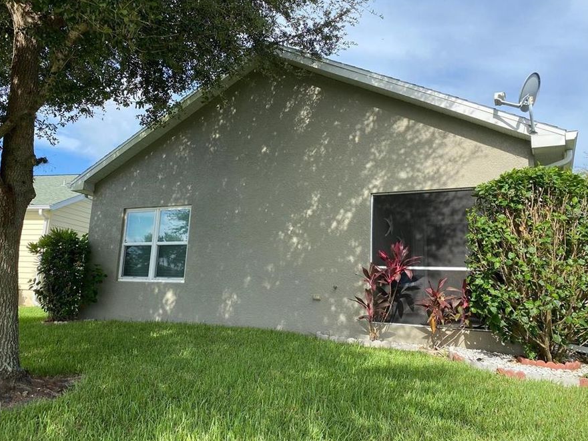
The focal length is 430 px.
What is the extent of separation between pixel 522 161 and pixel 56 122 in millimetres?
7616

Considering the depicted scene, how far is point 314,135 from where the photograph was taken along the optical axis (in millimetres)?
7643

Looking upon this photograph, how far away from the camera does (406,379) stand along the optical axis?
4.22m

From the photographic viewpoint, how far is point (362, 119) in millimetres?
7245

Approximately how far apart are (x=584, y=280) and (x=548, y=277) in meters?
0.38

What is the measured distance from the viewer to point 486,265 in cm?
535

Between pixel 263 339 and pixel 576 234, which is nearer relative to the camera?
pixel 576 234

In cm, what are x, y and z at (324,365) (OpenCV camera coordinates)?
(33, 155, 463)

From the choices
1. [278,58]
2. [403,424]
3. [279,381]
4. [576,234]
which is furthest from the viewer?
[278,58]

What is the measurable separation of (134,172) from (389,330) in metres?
6.37

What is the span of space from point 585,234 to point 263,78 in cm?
591

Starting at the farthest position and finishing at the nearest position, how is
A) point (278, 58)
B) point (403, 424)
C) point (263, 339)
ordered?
point (278, 58) → point (263, 339) → point (403, 424)

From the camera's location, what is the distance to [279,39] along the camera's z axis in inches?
283

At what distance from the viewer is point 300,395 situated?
11.7 feet

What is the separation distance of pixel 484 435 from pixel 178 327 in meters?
5.33

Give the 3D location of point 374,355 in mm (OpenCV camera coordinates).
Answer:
(969, 1632, 5248)

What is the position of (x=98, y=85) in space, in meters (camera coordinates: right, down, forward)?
(-2.86, -1.98, 6.18)

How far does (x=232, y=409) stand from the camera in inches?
126

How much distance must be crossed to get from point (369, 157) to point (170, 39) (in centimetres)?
356

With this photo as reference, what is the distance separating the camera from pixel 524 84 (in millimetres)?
6018

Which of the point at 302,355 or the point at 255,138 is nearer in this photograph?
the point at 302,355

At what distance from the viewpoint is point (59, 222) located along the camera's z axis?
46.7 feet

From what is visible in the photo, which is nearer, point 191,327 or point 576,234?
point 576,234
